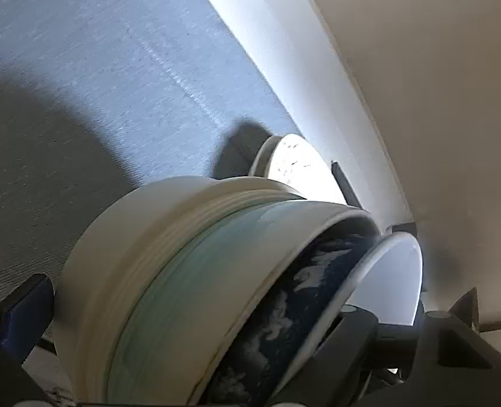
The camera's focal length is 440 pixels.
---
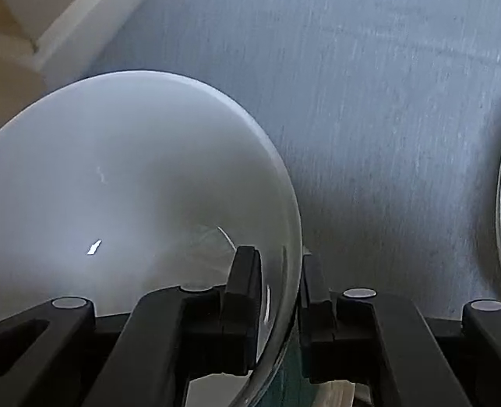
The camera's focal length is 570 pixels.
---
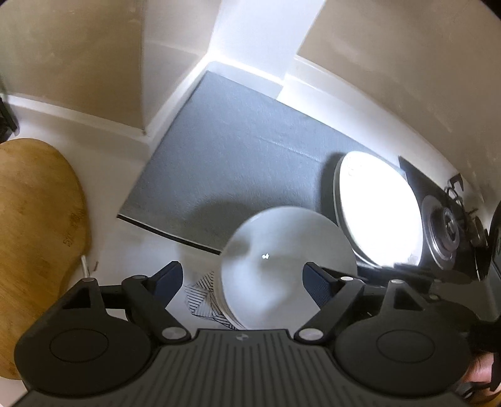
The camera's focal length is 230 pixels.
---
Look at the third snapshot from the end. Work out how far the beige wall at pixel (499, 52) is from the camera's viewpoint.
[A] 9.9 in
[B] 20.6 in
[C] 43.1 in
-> B
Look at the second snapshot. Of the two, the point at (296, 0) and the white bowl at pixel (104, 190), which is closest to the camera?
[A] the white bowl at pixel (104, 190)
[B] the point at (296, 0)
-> A
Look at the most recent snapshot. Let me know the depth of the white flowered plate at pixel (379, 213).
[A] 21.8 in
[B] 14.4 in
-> B
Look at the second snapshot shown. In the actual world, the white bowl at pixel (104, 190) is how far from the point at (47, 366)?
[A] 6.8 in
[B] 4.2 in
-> B
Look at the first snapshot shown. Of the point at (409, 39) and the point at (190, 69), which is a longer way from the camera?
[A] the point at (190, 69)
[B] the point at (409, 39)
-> B
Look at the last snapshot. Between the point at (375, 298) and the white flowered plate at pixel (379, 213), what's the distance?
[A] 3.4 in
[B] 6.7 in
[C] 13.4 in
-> C
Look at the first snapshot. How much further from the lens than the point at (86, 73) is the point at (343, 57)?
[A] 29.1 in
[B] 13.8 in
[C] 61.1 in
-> B
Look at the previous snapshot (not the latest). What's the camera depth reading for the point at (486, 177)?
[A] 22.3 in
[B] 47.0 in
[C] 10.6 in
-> C
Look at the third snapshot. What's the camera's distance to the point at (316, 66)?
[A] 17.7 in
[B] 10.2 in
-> A
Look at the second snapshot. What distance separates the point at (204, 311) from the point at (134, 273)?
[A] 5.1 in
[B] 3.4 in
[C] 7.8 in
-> B
